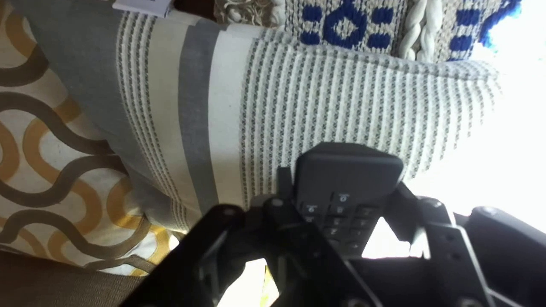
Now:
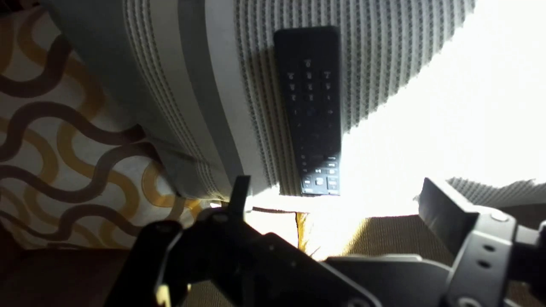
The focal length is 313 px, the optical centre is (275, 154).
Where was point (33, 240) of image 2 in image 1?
out of view
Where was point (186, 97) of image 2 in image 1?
[172, 131]
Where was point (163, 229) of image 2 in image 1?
on the gripper
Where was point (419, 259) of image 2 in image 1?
on the gripper
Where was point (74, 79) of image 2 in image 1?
[58, 77]
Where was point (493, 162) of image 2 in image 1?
hidden
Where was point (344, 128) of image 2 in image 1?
hidden
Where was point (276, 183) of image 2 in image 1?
hidden
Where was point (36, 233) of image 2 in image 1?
out of view
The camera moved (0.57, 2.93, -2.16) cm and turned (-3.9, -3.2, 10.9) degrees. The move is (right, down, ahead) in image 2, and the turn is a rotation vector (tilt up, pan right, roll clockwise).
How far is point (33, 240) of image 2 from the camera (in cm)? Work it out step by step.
In image 1: out of view, so can't triangulate
Depth ≈ 57.4 cm
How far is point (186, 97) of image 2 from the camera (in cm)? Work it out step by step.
In image 1: (172, 131)
Lens distortion: small
With the camera's turn undone = (172, 131) rotated by (3.9, 3.2, -10.9) degrees = (186, 128)
Parallax in y = 128 − 97 = 31 px
Pixels from centre = 128 − 154 = -26 px
Depth = (focal length × move down − pixels from centre × move ahead) / parallax = (313 × 2.93 − (-26) × (-2.16)) / 31 = (917.09 − 56.16) / 31 = 860.93 / 31 = 27.8 cm
